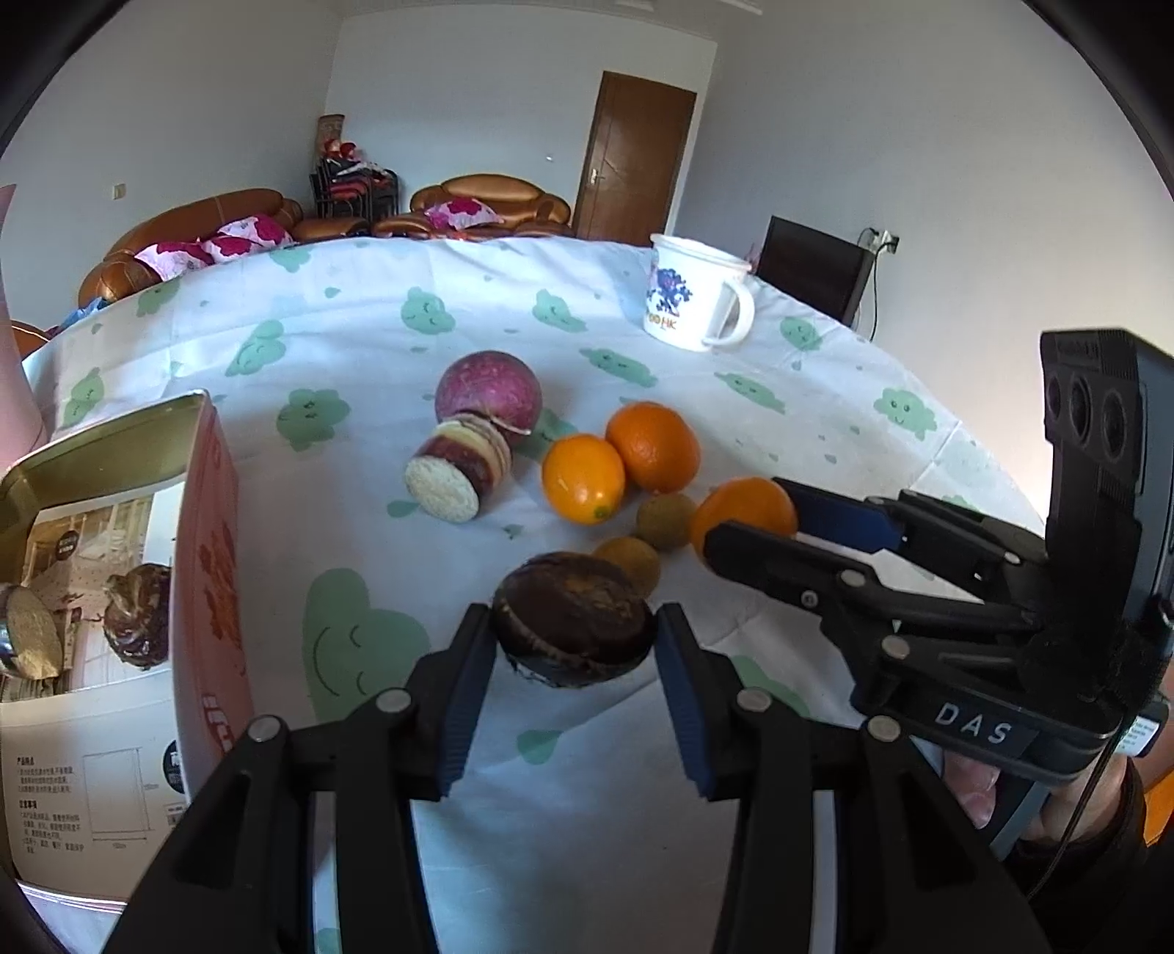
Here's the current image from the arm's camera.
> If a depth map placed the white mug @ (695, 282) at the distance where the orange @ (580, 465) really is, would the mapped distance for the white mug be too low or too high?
Too low
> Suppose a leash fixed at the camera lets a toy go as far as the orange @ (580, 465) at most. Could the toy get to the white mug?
No
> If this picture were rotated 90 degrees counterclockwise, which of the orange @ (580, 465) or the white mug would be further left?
The white mug
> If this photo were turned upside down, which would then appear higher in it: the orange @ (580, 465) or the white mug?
The orange
